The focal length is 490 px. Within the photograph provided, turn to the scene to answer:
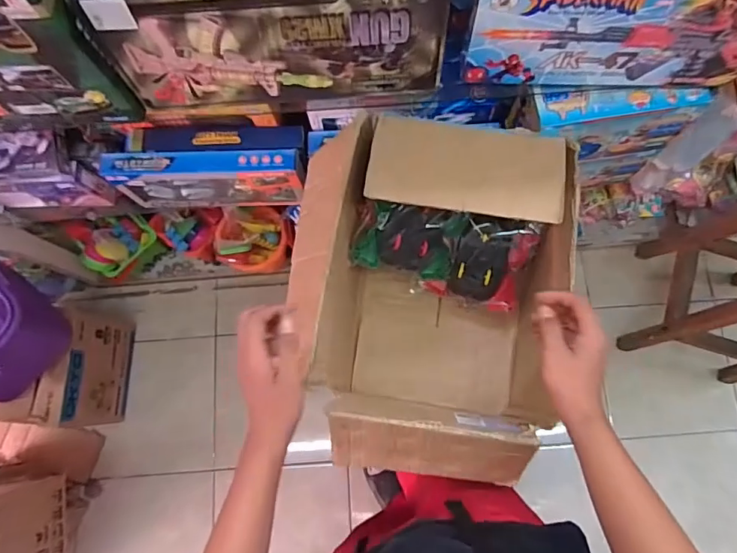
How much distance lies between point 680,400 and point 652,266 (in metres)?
0.408

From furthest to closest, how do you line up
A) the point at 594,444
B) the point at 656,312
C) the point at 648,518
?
the point at 656,312 → the point at 594,444 → the point at 648,518

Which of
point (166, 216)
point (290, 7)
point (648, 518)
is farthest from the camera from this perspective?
point (166, 216)

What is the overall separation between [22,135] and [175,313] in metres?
0.714

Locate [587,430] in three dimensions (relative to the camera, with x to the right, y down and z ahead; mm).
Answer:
(227, 159, 495)

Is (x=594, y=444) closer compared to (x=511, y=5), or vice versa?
(x=594, y=444)

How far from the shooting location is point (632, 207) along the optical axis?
1391 mm

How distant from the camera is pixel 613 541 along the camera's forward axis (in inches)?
18.14

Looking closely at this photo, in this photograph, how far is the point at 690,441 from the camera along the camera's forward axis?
4.422 ft

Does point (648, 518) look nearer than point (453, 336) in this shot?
Yes

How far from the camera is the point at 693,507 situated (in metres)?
1.337

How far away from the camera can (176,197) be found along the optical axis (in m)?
1.022

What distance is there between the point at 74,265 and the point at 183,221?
0.376 meters

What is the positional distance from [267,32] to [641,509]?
0.669 meters

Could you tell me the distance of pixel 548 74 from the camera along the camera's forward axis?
0.719 meters

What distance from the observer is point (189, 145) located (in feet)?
3.029

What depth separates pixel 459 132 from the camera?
67.4cm

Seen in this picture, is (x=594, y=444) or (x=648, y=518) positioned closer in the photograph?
(x=648, y=518)

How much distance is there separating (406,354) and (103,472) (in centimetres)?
110.6

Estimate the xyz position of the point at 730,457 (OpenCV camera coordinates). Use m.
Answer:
(1.010, 0.506, 1.319)

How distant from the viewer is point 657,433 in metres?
1.378

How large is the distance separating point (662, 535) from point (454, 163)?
0.483m

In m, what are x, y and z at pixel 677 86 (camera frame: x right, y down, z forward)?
(0.478, -0.294, 0.736)
